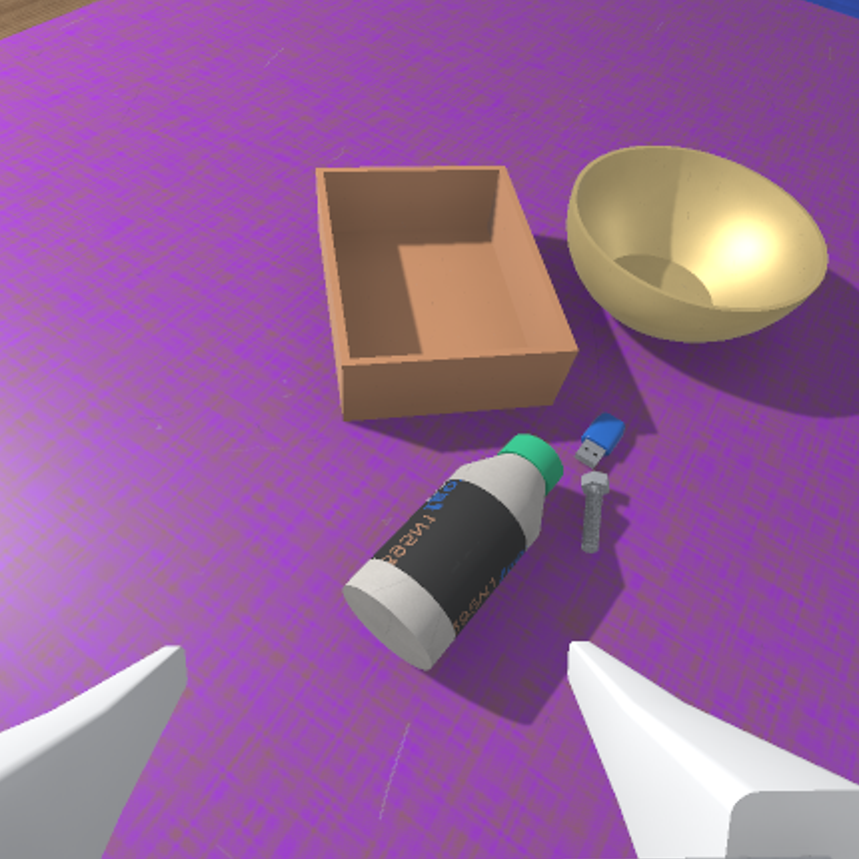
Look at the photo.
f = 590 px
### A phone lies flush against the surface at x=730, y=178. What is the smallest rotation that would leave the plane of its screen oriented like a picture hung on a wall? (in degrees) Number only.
8

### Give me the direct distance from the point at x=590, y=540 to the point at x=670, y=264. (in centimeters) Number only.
23

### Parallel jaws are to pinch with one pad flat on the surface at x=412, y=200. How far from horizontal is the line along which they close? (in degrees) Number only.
0

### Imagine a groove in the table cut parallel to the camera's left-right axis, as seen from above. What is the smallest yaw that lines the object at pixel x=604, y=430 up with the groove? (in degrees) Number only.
54

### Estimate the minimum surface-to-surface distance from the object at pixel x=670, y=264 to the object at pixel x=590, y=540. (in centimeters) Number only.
9

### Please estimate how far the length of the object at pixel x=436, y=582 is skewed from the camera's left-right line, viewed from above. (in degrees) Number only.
51

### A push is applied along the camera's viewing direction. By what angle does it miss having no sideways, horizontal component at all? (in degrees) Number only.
36

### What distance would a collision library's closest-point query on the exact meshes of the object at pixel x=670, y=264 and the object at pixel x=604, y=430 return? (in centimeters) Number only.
5

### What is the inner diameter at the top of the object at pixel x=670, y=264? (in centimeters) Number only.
14

